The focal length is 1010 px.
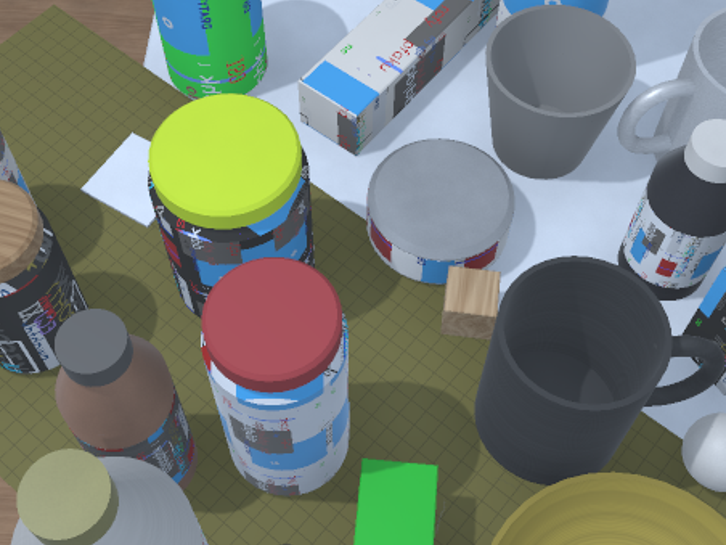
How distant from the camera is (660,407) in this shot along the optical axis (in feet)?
1.824

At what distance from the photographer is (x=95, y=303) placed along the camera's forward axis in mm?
584

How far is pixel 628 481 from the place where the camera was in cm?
50.8

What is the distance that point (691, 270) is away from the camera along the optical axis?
0.561 m

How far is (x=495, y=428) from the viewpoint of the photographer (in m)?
0.513

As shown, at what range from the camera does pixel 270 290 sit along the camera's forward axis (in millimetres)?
425

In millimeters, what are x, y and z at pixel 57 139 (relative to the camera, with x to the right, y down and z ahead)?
(-196, -85, 645)

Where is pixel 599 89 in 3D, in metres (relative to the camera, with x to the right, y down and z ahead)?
(0.144, -0.111, 0.619)

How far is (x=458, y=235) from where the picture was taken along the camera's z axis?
1.866ft

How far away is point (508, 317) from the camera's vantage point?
1.652 ft

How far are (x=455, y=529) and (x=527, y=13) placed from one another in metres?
0.299

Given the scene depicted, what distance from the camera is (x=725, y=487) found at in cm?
51.0

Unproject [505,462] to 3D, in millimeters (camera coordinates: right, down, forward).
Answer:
(74, 99, 530)

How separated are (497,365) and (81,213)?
0.285 metres
